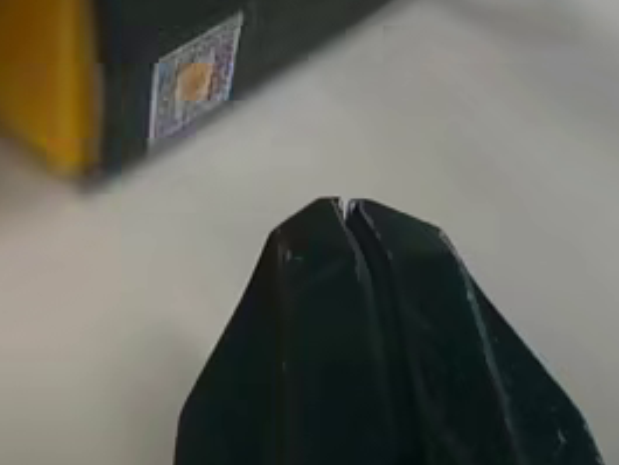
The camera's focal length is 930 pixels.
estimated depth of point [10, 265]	7 inches.
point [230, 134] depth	8 inches.
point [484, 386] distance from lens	3 inches.
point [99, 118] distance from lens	7 inches.
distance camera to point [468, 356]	3 inches.
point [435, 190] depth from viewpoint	8 inches.
